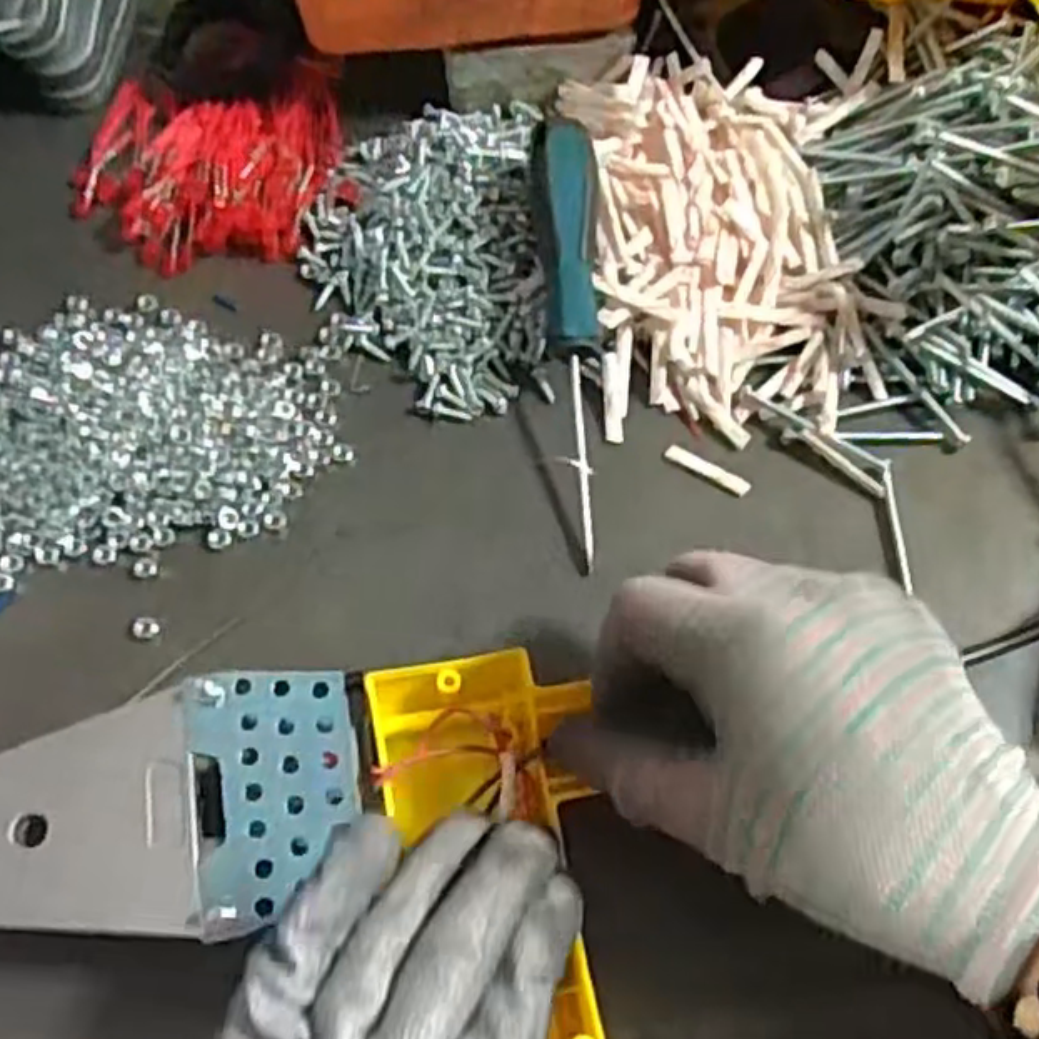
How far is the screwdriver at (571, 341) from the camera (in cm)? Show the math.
Edge pixels: (571, 119), (585, 575)
Real span across the line of sight: about 15.6 cm
Apparent span = sqrt((585 - 571)^2 + (575 - 119)^2) = 456 px
Focal length: about 1040 px
Distance = focal length * real span / apparent span = 1040 * 15.6 / 456 = 35.6 cm
